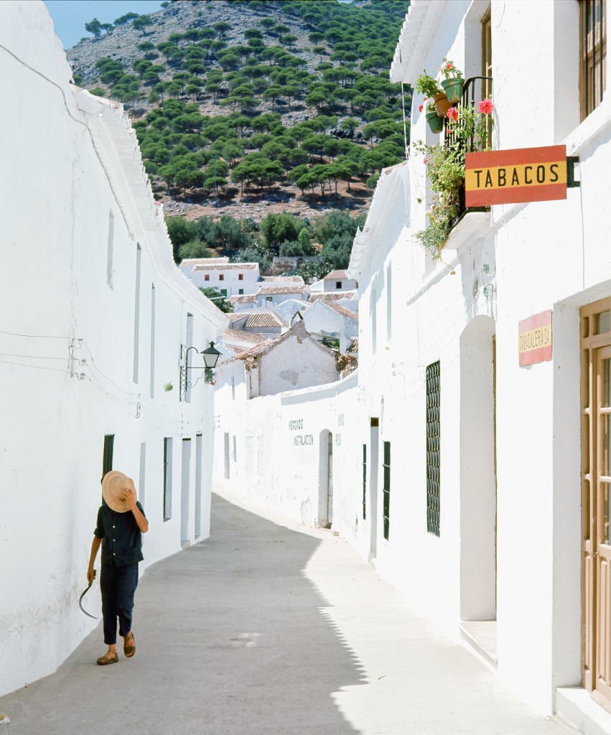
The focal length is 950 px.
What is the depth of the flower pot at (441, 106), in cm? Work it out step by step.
Edge pixels: (440, 93), (445, 116)
Real size ~ 21.9 cm
Size in the image = sqrt((445 - 440)**2 + (116 - 93)**2) = 24 px
Depth = focal length * real size / size in the image = 950 * 21.9 / 24 = 866.9 cm
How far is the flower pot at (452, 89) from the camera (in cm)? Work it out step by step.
Edge pixels: (453, 77), (453, 104)
Real size ~ 23.0 cm
Size in the image = 104 - 77 = 27 px
Depth = focal length * real size / size in the image = 950 * 23.0 / 27 = 809.3 cm
